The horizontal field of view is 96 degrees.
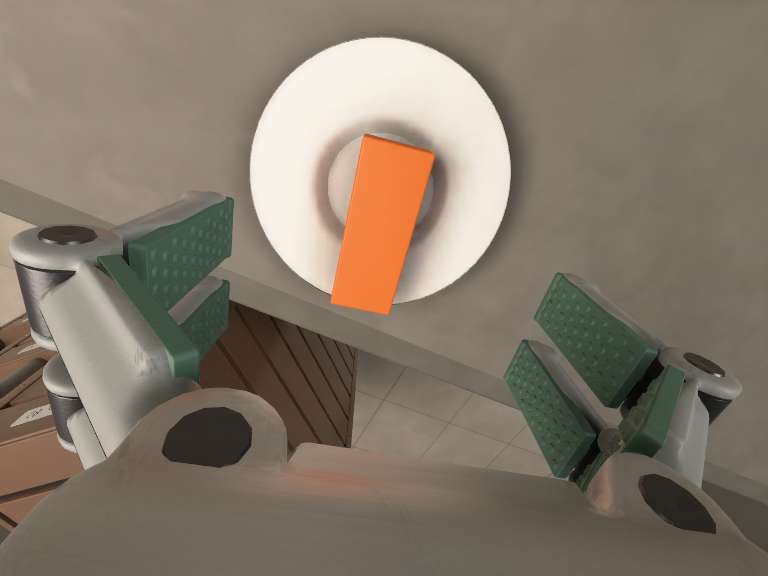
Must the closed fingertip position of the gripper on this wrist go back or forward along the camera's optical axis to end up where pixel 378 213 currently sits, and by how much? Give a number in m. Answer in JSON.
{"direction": "forward", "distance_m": 0.121}

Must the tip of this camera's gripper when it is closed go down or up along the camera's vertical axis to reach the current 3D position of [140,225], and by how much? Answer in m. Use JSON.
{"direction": "up", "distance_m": 0.018}

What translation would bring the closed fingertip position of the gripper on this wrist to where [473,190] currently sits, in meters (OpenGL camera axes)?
(0.069, 0.081, -0.143)

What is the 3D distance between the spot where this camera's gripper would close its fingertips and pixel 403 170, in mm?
137

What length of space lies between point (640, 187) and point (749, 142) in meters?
0.08

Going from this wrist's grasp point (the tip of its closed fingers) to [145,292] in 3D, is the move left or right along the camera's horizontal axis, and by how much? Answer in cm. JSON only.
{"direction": "left", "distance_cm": 4.0}

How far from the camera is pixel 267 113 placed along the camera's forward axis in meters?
0.24

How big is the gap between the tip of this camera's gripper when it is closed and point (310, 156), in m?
0.17

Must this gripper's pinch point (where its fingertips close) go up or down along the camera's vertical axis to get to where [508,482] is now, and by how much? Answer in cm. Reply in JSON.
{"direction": "down", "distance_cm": 2.1}

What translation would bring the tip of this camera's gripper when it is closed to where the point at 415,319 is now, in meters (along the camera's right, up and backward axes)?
(0.030, -0.027, -0.216)

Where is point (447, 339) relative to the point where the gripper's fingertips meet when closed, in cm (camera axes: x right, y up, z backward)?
(6.4, -4.8, -22.7)

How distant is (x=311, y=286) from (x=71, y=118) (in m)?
0.22

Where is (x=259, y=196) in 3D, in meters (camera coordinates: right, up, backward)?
(-0.097, 0.071, -0.270)

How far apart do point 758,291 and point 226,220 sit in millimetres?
470

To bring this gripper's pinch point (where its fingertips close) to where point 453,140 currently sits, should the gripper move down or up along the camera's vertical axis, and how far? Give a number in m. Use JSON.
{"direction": "up", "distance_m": 0.113}

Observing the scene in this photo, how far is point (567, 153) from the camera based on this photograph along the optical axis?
10.87 inches

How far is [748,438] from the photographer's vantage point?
0.43 meters

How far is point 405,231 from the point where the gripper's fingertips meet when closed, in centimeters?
13.6

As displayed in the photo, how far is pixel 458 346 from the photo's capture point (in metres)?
0.36

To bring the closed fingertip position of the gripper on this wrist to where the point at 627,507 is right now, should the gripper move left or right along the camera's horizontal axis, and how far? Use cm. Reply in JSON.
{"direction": "right", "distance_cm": 2.8}
